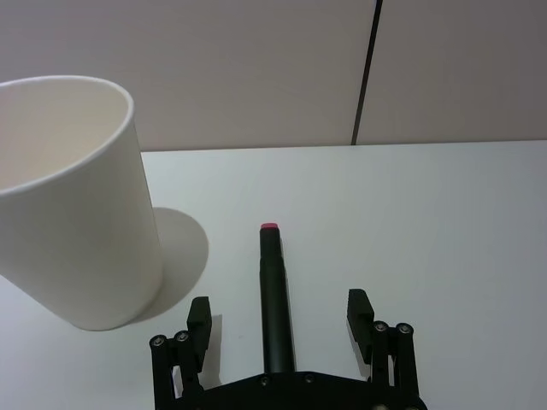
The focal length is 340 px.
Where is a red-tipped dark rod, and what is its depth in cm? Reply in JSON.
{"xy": [271, 265], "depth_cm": 20.1}
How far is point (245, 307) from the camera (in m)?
0.21
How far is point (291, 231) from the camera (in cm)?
24.4
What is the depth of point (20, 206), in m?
0.11
